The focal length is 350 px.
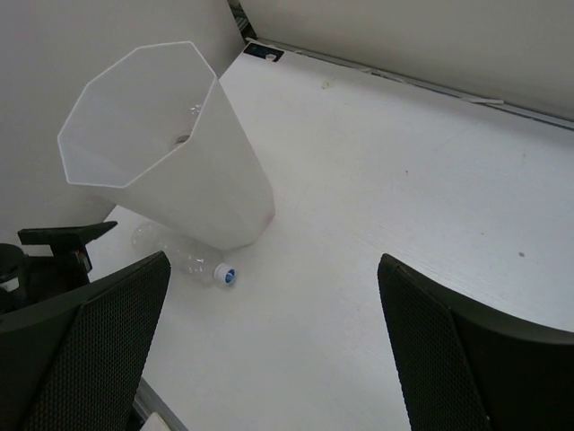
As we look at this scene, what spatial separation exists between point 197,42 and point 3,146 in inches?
17.49

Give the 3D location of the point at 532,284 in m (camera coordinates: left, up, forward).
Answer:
(-0.326, -0.084, 0.463)

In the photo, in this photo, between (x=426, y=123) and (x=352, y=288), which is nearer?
(x=352, y=288)

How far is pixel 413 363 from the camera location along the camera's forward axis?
0.107 m

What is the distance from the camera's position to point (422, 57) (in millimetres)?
611

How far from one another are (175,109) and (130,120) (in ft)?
0.219

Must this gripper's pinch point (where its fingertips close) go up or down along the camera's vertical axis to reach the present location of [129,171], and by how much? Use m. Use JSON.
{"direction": "up", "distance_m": 0.092}

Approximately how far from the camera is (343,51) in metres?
0.722

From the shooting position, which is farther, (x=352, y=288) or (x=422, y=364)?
(x=352, y=288)

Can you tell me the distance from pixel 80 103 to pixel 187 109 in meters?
0.141

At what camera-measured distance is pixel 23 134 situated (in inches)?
24.01

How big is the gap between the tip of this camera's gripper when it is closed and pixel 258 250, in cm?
46.9

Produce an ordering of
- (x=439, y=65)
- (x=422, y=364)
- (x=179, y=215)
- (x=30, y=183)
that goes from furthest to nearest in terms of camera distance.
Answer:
1. (x=30, y=183)
2. (x=439, y=65)
3. (x=179, y=215)
4. (x=422, y=364)

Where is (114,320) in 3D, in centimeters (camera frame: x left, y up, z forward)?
(5.1, -2.9, 10.4)

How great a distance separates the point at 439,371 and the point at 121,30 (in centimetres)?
77.7

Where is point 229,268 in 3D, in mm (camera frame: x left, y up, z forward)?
(98, -80, 595)

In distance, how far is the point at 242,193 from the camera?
0.511 metres

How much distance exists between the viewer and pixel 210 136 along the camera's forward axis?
39.7 cm

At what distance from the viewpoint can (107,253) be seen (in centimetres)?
72.2

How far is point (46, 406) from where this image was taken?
0.248ft

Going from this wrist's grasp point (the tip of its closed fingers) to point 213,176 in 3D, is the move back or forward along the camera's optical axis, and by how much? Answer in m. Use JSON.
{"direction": "forward", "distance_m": 0.281}

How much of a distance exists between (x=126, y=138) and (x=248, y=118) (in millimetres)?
296

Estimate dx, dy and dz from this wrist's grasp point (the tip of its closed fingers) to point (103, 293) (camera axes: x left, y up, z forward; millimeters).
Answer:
(46, -4, -51)

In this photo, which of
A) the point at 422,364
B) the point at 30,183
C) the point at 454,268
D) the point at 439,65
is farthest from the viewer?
the point at 30,183

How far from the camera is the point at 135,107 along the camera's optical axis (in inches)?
20.14

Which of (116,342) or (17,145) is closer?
(116,342)

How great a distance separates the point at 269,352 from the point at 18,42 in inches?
24.55
